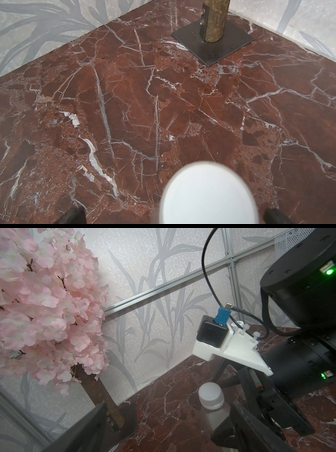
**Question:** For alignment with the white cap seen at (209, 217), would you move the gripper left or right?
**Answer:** right

